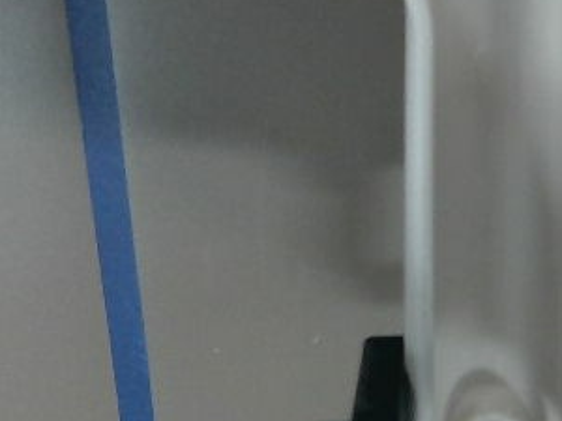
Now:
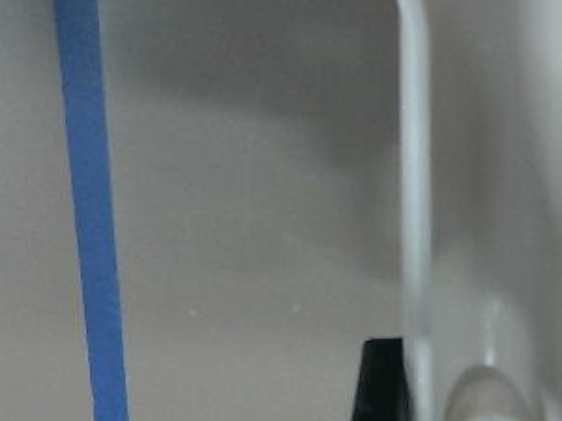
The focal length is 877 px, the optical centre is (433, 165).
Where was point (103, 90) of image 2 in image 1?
[122, 136]
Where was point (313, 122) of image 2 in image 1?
[321, 152]
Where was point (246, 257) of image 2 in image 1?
[265, 290]
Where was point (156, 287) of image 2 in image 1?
[180, 327]
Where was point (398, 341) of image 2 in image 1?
on the gripper
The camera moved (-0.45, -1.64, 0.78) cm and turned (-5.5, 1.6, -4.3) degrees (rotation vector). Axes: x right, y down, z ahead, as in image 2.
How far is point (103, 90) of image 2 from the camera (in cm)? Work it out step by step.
Same point in image 1: (122, 136)
Lens distortion: small
Without the rotation = (122, 136) rotated by (5.5, -1.6, 4.3) degrees = (97, 26)
Disparity in y = 26 − 90 = -64 px
Pixels from centre = 26 − 165 = -139 px
Depth = (focal length × move down − pixels from centre × move ahead) / disparity = (877 × (-1.64) − (-139) × 0.78) / (-64) = (-1438.28 − (-108.42)) / (-64) = -1329.86 / (-64) = 20.8 cm
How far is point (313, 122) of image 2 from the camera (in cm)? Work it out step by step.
Same point in image 1: (321, 152)
Lens distortion: small
Without the rotation = (321, 152) rotated by (5.5, -1.6, 4.3) degrees = (300, 58)
Disparity in y = 58 − 122 = -64 px
Pixels from centre = 58 − 165 = -107 px
Depth = (focal length × move down − pixels from centre × move ahead) / disparity = (877 × (-1.64) − (-107) × 0.78) / (-64) = (-1438.28 − (-83.46)) / (-64) = -1354.82 / (-64) = 21.2 cm
